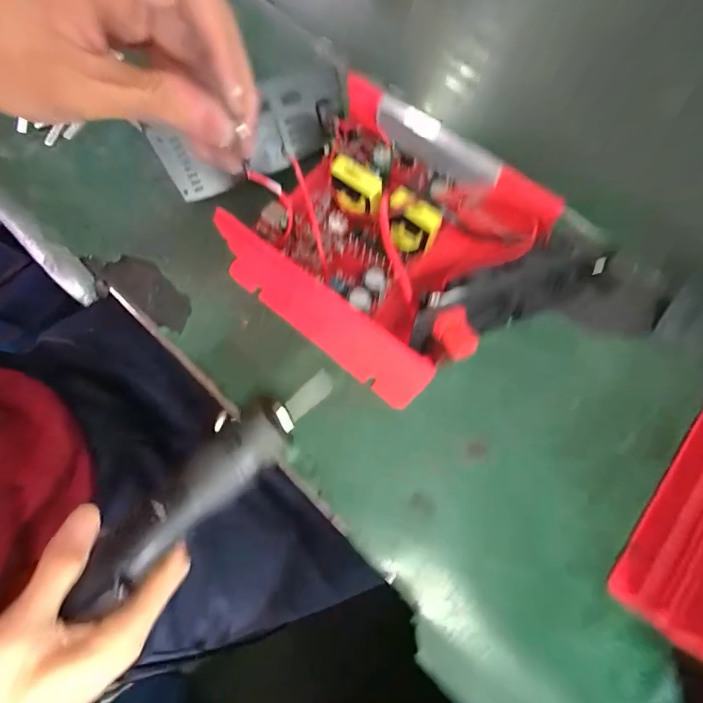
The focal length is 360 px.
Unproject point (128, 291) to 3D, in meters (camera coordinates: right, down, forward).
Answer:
(-0.168, -0.045, 0.272)

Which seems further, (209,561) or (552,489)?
(209,561)

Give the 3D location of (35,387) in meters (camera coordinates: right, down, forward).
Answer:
(-0.299, 0.034, 0.342)

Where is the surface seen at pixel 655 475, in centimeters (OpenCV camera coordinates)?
(19.5, 8.0, 23.3)

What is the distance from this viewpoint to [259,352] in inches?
10.26

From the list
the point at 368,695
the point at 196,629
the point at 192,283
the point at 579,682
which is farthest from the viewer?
the point at 368,695

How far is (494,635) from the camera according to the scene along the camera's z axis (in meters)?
0.21

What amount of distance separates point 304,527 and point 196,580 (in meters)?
0.12

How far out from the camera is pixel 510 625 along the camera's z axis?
0.698 ft

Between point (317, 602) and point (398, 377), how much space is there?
34.2 cm

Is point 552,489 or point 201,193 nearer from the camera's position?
point 552,489

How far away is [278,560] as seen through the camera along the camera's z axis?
0.41m

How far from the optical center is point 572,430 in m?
0.24

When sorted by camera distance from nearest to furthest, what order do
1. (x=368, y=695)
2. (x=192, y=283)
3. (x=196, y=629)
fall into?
(x=192, y=283)
(x=196, y=629)
(x=368, y=695)

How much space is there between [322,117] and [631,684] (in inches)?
15.99

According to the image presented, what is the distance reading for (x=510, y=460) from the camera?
23.8 cm

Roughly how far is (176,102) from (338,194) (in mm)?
113

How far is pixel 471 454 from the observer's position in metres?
0.24

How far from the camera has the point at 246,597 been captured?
386 mm

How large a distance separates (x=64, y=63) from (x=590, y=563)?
1.163 feet

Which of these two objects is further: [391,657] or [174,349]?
[391,657]

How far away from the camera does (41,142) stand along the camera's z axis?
309 mm

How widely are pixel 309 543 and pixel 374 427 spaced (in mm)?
249
